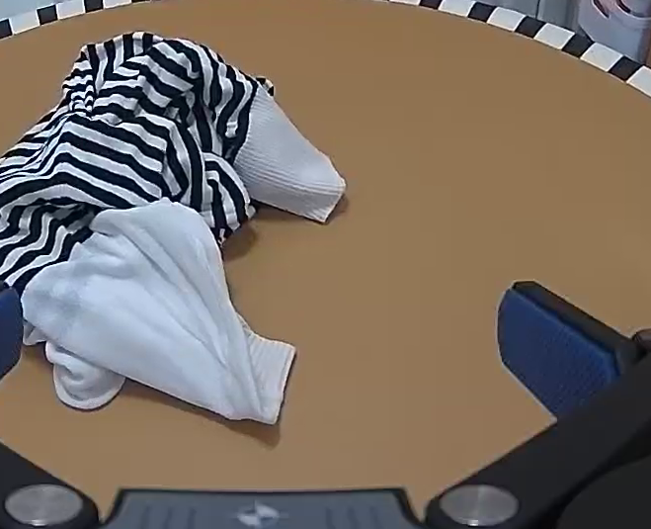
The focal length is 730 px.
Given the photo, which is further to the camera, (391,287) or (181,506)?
(391,287)

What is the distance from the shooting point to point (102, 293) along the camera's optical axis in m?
0.347

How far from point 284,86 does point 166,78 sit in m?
0.147

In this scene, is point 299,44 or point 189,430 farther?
point 299,44

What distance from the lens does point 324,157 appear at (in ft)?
1.439

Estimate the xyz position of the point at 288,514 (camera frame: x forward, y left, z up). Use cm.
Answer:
(6.1, 0.3, -2.2)

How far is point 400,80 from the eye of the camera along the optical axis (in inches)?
20.89

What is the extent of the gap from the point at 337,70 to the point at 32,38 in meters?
0.271

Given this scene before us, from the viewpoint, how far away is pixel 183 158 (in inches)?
15.00

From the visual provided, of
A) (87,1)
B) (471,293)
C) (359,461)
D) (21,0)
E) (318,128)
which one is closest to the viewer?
(359,461)

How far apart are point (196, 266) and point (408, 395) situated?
12.4cm

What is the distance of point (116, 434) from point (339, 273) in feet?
0.500

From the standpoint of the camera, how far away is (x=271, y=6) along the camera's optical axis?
0.601m

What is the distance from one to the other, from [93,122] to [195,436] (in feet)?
0.575

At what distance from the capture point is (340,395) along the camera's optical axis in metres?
0.370

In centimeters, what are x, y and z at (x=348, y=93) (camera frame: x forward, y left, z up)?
(52.3, -1.7, 12.3)

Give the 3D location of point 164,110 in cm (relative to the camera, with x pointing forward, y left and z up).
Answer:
(39.1, 8.9, 8.4)

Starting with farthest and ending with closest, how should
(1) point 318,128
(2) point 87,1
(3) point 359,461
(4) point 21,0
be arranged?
(4) point 21,0 → (2) point 87,1 → (1) point 318,128 → (3) point 359,461

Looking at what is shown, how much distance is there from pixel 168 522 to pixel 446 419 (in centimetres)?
31.2

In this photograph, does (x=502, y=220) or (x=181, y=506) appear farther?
(x=502, y=220)

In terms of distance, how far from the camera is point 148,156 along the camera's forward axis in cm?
37.1

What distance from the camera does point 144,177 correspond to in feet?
1.214

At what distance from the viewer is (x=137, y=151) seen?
37.0 cm
